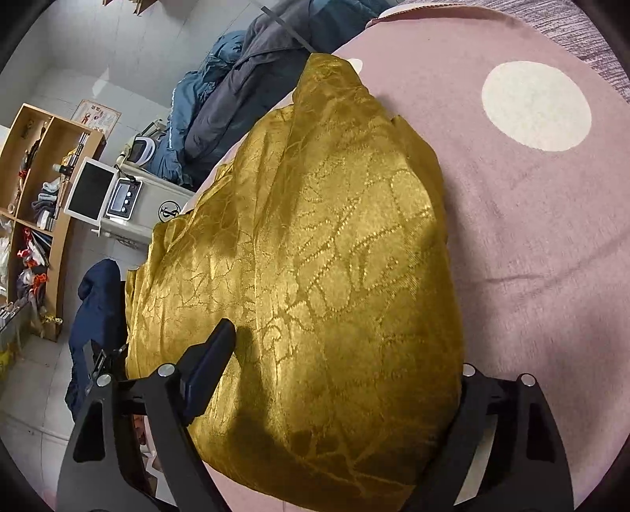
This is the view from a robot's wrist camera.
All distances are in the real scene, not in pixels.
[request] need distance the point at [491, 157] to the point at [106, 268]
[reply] Approximately 80.5 cm.
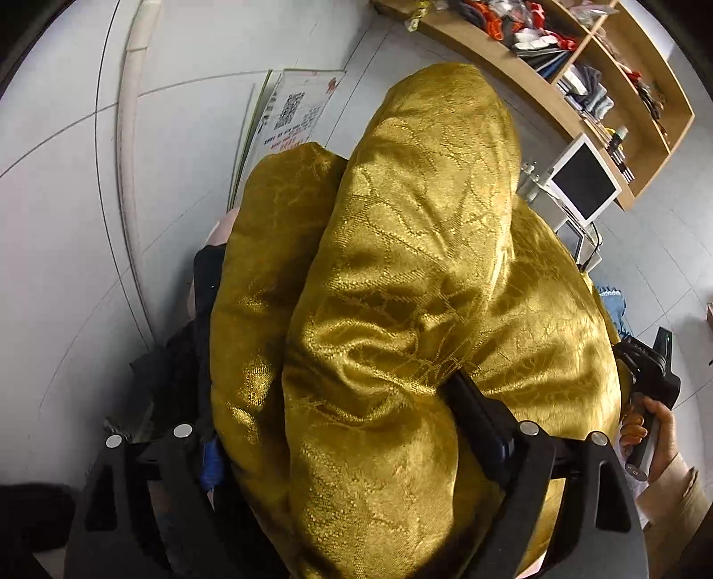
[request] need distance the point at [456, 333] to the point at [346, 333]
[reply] Approximately 4.2 cm.
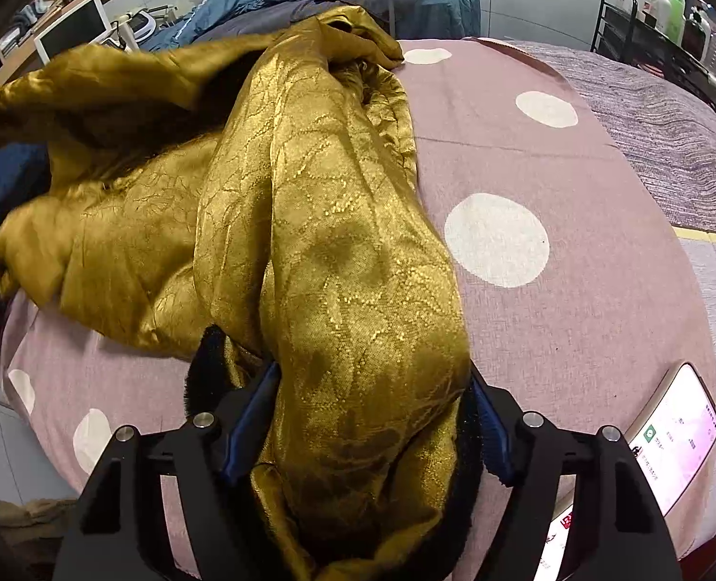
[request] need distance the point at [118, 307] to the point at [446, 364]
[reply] Approximately 21.4 cm.
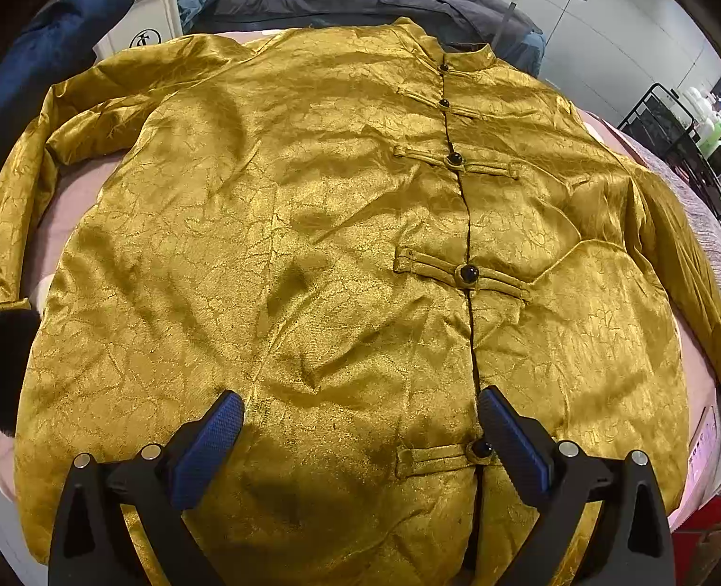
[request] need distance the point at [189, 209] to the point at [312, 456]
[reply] Approximately 19.9 cm.
